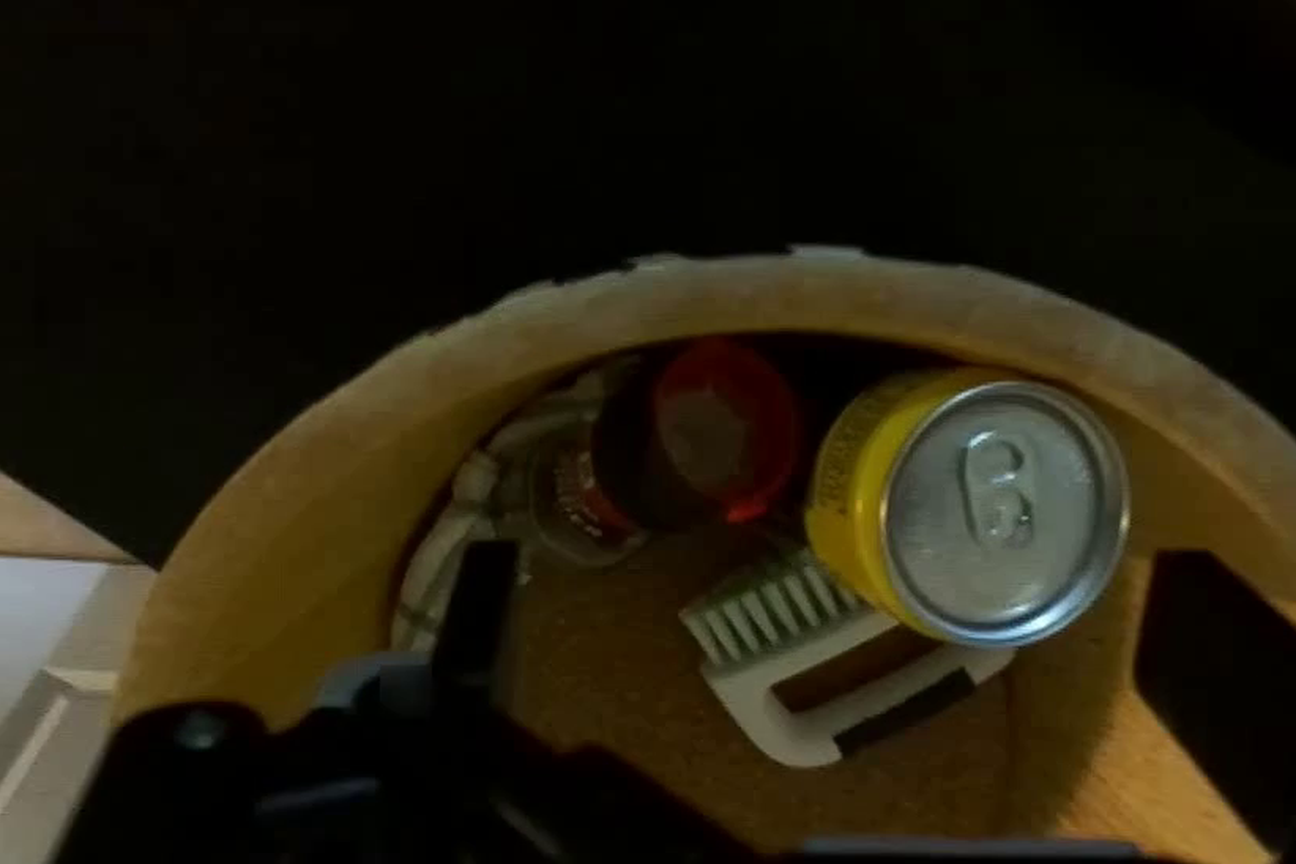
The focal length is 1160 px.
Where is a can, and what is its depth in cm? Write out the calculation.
Position in the image: (970, 472)
Endpoints: (815, 465), (1123, 545)
Apparent size = √((1123 − 815)² + (545 − 465)²) = 318 px
Physical size ≈ 6.4 cm
Depth = focal length × physical size ÷ apparent size = 1160 × 6.4 ÷ 318 = 23.3 cm
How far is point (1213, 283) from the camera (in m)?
0.375
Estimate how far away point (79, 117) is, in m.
0.349
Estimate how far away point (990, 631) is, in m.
0.233
